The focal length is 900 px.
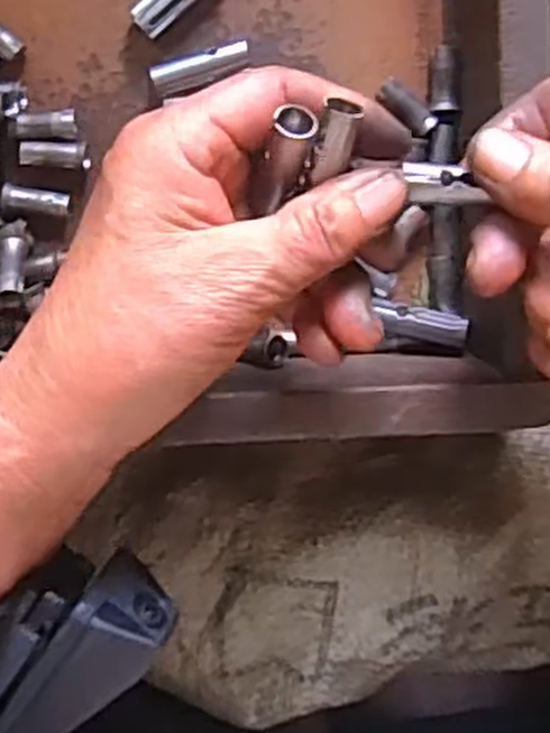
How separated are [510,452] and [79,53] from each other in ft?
0.725

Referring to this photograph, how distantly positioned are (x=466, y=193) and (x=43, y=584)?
0.170 metres

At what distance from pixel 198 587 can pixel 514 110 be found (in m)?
0.219

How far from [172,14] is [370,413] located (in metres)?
0.158

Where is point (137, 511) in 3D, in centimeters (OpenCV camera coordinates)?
(-5.4, 5.4, 36.6)

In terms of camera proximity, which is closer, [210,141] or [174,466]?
[210,141]

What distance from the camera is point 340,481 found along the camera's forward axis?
36.0cm

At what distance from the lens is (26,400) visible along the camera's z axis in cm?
23.4

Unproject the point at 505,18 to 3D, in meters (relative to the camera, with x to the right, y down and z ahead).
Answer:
(0.075, -0.112, 0.274)

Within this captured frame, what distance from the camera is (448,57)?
320 mm

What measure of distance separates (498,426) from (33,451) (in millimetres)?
150

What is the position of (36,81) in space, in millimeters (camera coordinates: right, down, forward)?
(-90, -107, 321)

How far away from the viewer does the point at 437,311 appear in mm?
334

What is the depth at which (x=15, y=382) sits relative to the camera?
0.773 ft

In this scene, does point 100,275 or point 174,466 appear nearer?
point 100,275

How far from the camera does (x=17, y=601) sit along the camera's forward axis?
10.80 inches

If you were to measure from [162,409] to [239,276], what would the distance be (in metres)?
0.040

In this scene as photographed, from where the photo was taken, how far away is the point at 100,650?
27.7cm

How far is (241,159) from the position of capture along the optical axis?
0.803ft

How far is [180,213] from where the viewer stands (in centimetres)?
23.2
